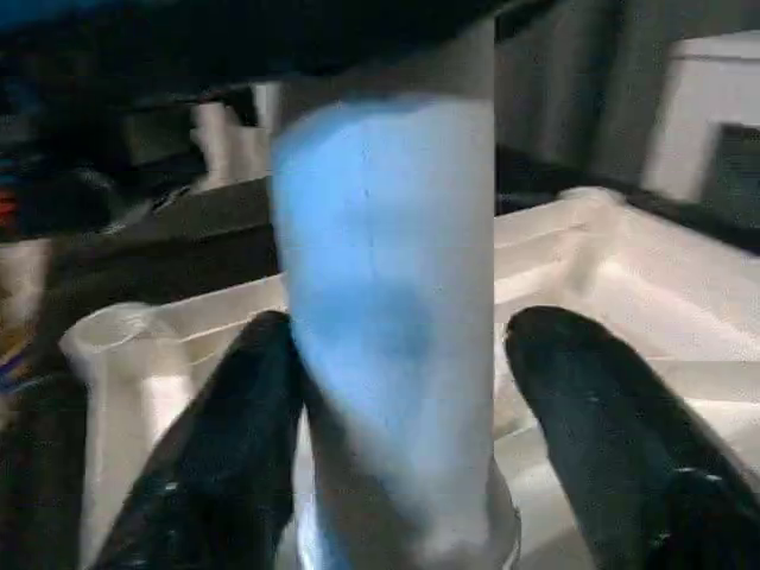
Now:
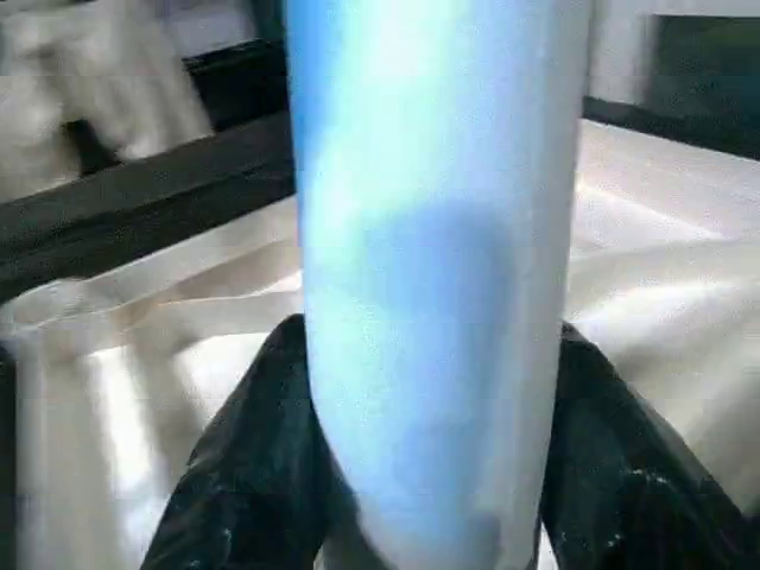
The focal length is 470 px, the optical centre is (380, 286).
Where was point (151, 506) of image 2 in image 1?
hidden
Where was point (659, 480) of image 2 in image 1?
on the gripper
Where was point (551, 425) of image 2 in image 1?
on the gripper
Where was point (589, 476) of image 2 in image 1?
on the gripper
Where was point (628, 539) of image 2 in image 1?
on the gripper
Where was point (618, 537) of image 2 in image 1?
on the gripper
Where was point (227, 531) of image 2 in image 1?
on the gripper
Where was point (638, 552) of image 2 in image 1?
on the gripper
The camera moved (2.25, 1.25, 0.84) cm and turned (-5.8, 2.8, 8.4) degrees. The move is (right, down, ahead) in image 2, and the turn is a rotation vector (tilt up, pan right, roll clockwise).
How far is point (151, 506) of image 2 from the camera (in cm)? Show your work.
Match in image 1: hidden, so can't triangulate
Depth ≈ 20.1 cm
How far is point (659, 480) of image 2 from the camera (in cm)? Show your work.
Match in image 1: it moves with the camera, so can't triangulate
Depth ≈ 5.9 cm
